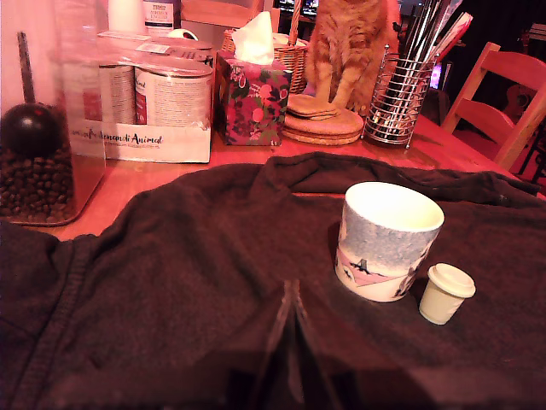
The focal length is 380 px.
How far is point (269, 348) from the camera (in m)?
0.084
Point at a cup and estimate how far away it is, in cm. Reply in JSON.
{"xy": [372, 260], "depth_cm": 28.9}
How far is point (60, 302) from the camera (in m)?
0.256
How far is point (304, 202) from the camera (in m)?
0.413
